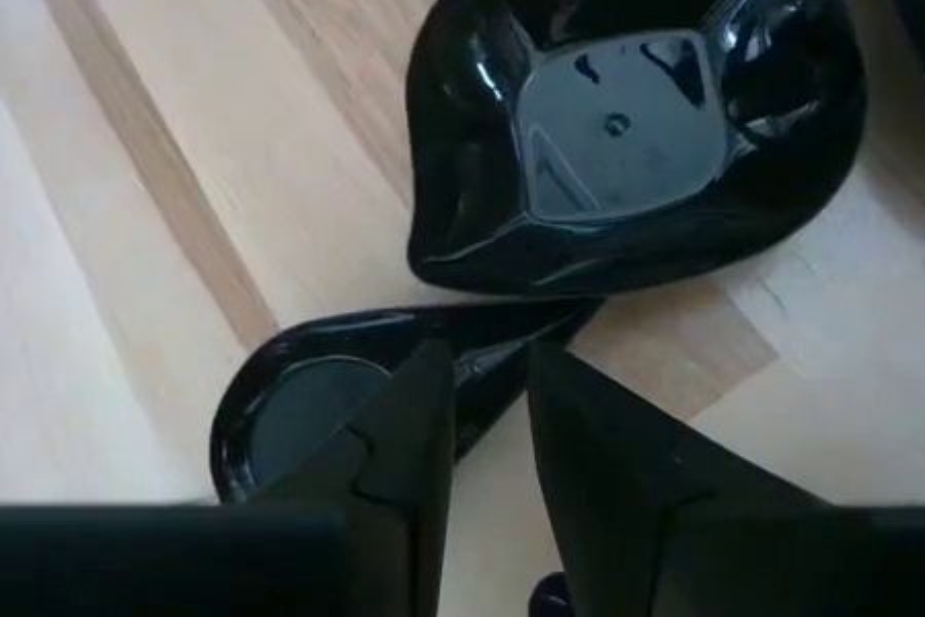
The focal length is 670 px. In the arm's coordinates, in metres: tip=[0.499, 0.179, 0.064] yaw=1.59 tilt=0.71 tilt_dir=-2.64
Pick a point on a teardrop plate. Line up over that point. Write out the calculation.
Teardrop plate: pixel (307, 414)
Spot straight below the gripper: (521, 370)
Offset right in the image ≈ -0.042 m
Offset up in the image ≈ -0.008 m
Image right, in the arm's axes = (cos(yaw), sin(yaw)) = (cos(1.59), sin(1.59)) = (-0.019, 1.000)
Image up, in the arm's axes = (-sin(yaw), cos(yaw)) = (-1.000, -0.019)
Move = offset right * image right + offset up * image up = -0.042 * (-0.019, 1.000) + (-0.008) * (-1.000, -0.019) = (0.009, -0.042) m
New position = tip + move = (0.499, 0.179) + (0.009, -0.042) = (0.508, 0.137) m
Length of the move = sqrt(0.009^2 + (-0.042)^2) = 0.043 m
Already lined up (within 0.02 m)? 0.043 >= 0.02, so no
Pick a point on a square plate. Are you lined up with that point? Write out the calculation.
Square plate: pixel (634, 99)
Spot straight below the gripper: (521, 370)
Offset right in the image ≈ 0.024 m
Offset up in the image ≈ 0.055 m
Image right, in the arm's axes = (cos(yaw), sin(yaw)) = (cos(1.59), sin(1.59)) = (-0.019, 1.000)
Image up, in the arm's axes = (-sin(yaw), cos(yaw)) = (-1.000, -0.019)
Move = offset right * image right + offset up * image up = 0.024 * (-0.019, 1.000) + 0.055 * (-1.000, -0.019) = (-0.055, 0.023) m
New position = tip + move = (0.499, 0.179) + (-0.055, 0.023) = (0.444, 0.202) m
Length of the move = sqrt((-0.055)^2 + 0.023^2) = 0.060 m
Lined up (within 0.02 m)? 0.060 >= 0.02, so no
